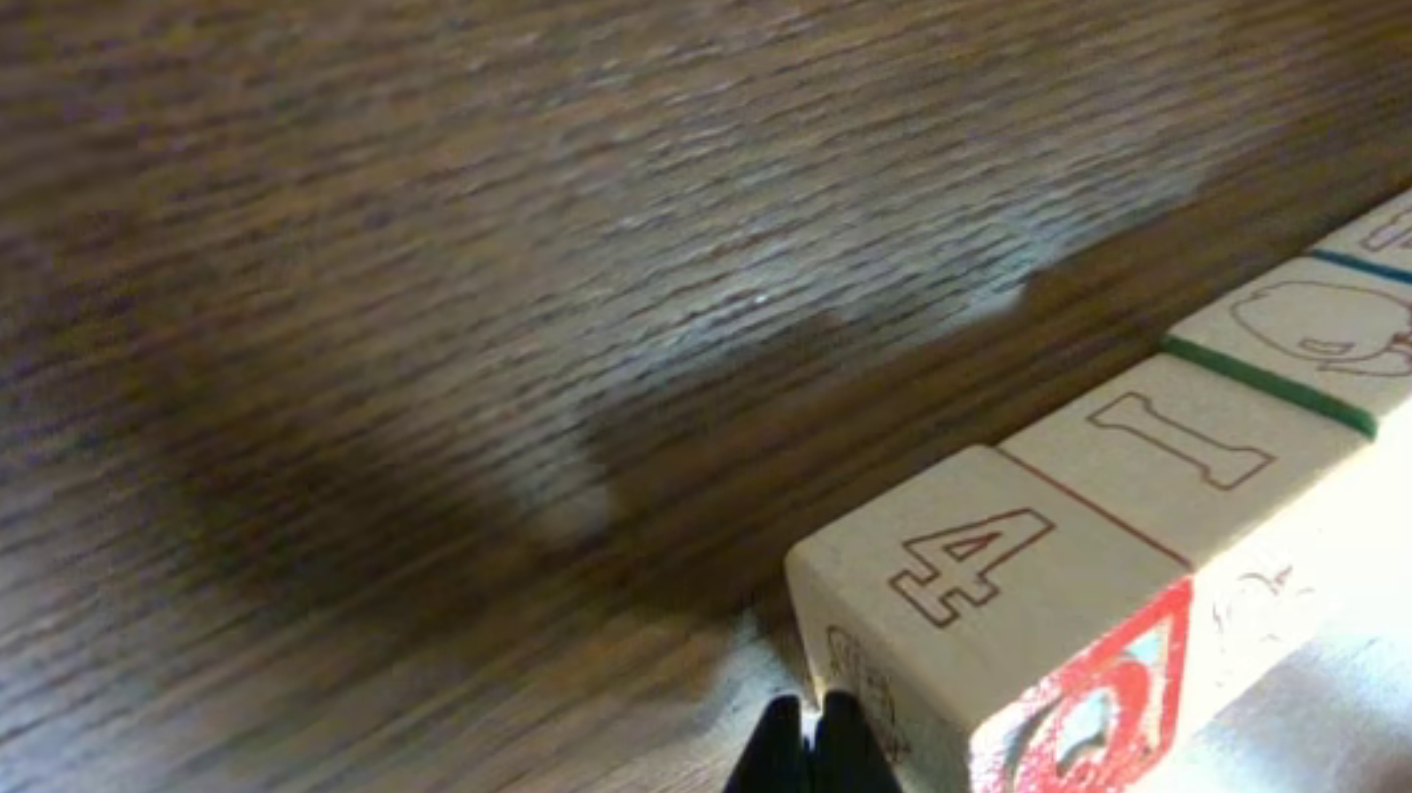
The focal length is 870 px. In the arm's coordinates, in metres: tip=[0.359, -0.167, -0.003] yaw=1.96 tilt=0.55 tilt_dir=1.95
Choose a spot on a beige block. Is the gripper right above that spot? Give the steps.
Beige block: at (1381, 351)
Spot straight below the gripper: (771, 687)
Gap right in the picture ~ 0.071 m
Gap up in the picture ~ 0.037 m
Picture right, in the arm's axes = (cos(yaw), sin(yaw)) = (cos(1.96), sin(1.96)) = (-0.379, 0.925)
Picture up, in the arm's axes = (-sin(yaw), cos(yaw)) = (-0.925, -0.379)
Move = gap right * picture right + gap up * picture up = 0.071 * (-0.379, 0.925) + 0.037 * (-0.925, -0.379) = (-0.061, 0.052) m
Goal = tip + move = (0.359, -0.167) + (-0.061, 0.052) = (0.298, -0.115) m
Distance to move = sqrt((-0.061)**2 + 0.052**2) = 0.080 m
Lined up (within 0.02 m)? 0.080 >= 0.02, so no
